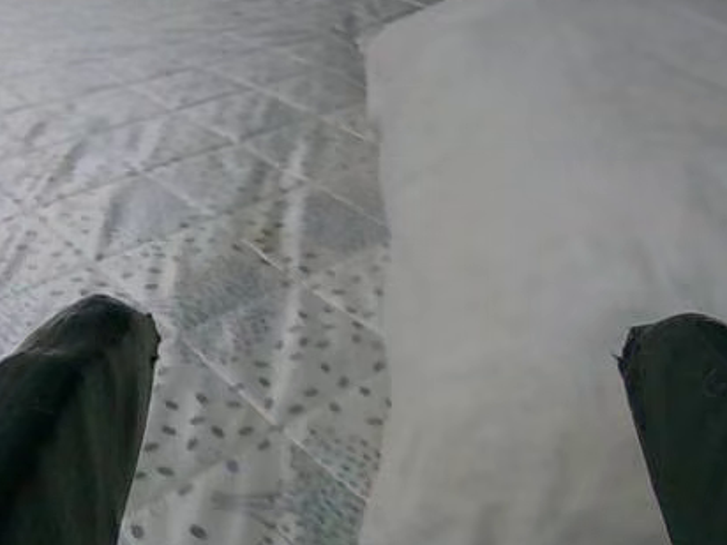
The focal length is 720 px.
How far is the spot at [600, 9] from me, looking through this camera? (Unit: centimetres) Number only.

44.1

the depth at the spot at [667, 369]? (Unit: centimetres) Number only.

9.3

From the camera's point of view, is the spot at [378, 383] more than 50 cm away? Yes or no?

No

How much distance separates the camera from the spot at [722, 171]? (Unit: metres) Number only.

0.290

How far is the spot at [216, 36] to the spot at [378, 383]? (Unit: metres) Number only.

0.636

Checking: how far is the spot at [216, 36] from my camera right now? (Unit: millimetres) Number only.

903

